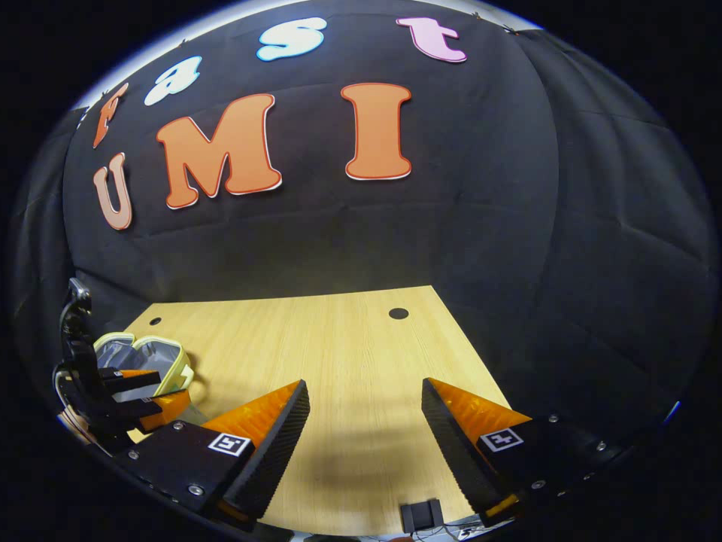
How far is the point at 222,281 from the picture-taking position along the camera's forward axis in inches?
27.01

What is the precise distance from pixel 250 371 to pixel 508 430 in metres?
0.516

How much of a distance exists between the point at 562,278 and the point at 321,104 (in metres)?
0.748

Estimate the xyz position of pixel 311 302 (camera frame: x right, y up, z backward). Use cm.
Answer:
(-14.7, -10.6, -71.1)

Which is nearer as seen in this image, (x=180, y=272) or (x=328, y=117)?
(x=328, y=117)

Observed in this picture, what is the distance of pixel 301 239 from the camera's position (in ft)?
2.068

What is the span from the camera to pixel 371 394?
0.388m

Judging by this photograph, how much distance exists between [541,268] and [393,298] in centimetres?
43.4

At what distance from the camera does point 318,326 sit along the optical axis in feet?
1.967

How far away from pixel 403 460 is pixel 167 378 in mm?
471

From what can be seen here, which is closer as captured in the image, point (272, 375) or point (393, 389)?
point (393, 389)

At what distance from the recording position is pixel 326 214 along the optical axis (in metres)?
0.594

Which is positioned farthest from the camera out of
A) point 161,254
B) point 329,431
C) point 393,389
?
point 161,254

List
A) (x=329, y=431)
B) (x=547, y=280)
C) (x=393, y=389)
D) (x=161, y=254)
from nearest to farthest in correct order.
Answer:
1. (x=329, y=431)
2. (x=393, y=389)
3. (x=547, y=280)
4. (x=161, y=254)

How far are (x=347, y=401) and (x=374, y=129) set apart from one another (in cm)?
64.9

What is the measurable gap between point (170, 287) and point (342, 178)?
73.0 cm

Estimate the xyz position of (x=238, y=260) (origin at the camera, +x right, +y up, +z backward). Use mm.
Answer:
(-359, 39, -646)

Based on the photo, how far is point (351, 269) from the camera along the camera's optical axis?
0.696m

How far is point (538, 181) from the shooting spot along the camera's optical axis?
17.22 inches

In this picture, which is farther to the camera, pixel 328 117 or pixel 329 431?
pixel 328 117

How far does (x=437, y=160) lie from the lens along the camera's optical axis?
0.528 metres

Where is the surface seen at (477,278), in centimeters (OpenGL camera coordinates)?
(37.3, -2.6, -71.7)

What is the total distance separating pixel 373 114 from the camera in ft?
1.492
